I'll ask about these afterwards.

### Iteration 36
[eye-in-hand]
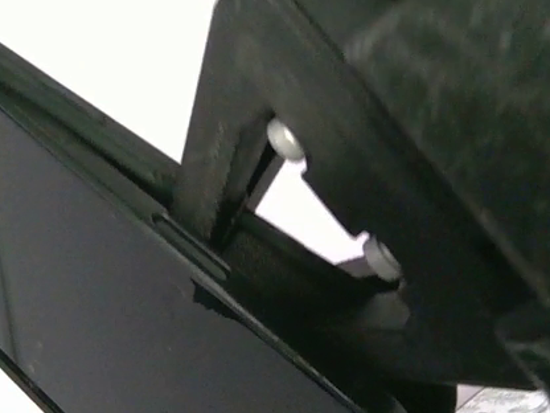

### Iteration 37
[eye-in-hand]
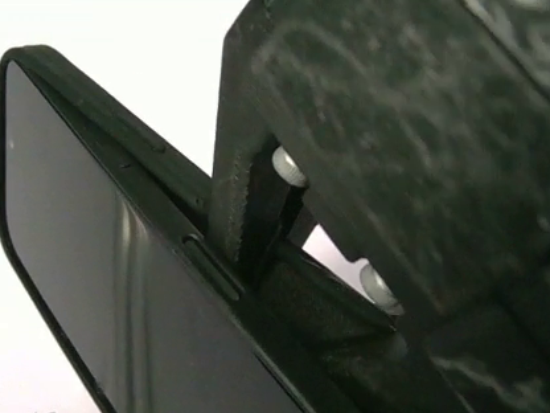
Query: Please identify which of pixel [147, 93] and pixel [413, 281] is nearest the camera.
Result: pixel [413, 281]
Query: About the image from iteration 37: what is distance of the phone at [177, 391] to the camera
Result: 12 cm
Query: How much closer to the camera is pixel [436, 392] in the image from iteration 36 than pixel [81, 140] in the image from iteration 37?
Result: 3 cm
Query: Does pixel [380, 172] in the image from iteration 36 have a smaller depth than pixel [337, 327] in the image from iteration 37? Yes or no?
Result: yes
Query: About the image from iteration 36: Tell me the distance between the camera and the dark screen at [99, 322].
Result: 11 cm
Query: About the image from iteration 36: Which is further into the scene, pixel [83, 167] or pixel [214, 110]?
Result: pixel [83, 167]
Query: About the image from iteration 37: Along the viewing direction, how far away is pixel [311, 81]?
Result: 7 cm
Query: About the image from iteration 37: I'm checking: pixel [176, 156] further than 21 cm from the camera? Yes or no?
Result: no
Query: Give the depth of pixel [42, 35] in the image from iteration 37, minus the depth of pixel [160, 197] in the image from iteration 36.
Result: 31 cm
